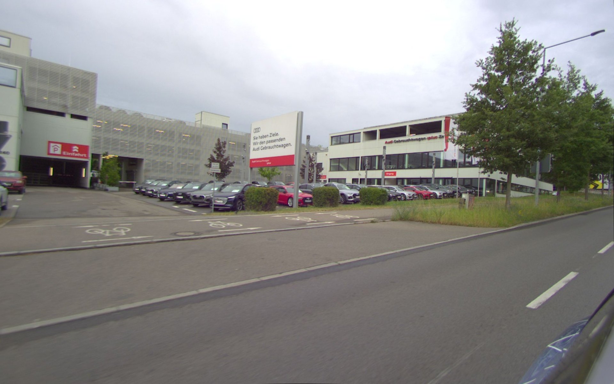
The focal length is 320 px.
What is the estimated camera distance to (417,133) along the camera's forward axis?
5933 cm

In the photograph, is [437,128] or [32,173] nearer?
[437,128]

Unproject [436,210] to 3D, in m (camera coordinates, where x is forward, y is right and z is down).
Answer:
(13.49, 5.70, 0.89)

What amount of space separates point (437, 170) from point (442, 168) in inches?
27.1

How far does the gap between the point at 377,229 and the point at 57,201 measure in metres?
20.6

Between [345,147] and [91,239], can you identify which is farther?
[345,147]

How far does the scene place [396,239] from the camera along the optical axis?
9253mm

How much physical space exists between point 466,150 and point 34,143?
54.8 m

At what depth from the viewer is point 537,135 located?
15962mm

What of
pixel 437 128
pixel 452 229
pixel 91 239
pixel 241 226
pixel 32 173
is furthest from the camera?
pixel 32 173

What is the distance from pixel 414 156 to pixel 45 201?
2350 inches

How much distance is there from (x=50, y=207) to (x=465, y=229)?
19566 mm

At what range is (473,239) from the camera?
9.82 metres

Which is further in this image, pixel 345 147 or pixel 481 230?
pixel 345 147

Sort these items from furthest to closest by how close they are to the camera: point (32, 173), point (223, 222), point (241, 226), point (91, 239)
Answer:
point (32, 173), point (223, 222), point (241, 226), point (91, 239)

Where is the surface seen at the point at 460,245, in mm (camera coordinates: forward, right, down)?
(8695, 4311, 1519)

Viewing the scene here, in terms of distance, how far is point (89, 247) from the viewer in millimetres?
6597

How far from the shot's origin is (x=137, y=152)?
176 feet

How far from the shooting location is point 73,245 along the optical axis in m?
6.62

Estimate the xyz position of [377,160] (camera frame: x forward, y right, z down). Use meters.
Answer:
(56.88, 13.33, -4.72)

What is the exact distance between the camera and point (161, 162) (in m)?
56.1

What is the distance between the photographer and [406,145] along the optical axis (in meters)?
52.5

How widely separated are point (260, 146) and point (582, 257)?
65.7ft
